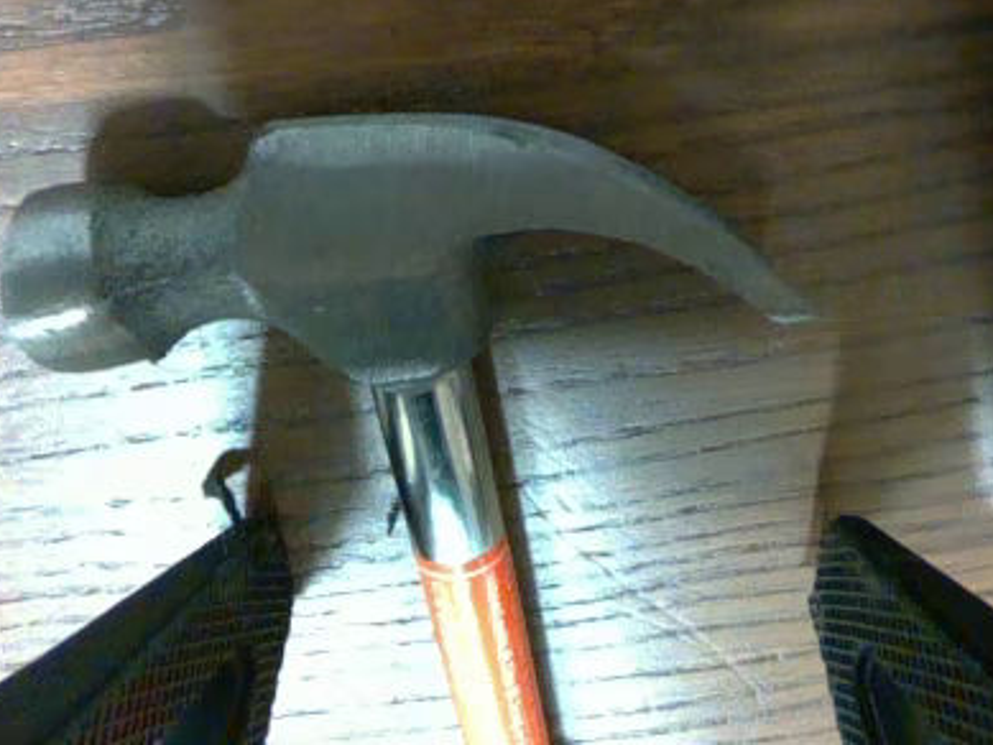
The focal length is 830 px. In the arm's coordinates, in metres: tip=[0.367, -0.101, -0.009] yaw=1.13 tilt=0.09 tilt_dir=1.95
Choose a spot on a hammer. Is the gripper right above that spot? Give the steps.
Hammer: pixel (325, 248)
Where the gripper would land: (543, 564)
Error right in the picture ≈ -0.018 m
Error up in the picture ≈ 0.046 m
Picture right, in the arm's axes = (cos(yaw), sin(yaw)) = (cos(1.13), sin(1.13)) = (0.427, 0.904)
Picture up, in the arm's axes = (-sin(yaw), cos(yaw)) = (-0.904, 0.427)
Move = error right × picture right + error up × picture up = -0.018 × (0.427, 0.904) + 0.046 × (-0.904, 0.427) = (-0.049, 0.003) m
Goal = tip + move = (0.367, -0.101) + (-0.049, 0.003) = (0.318, -0.098) m
Distance to move = √((-0.049)² + 0.003²) = 0.049 m
Lined up (within 0.02 m)? 0.049 ≥ 0.02, so no
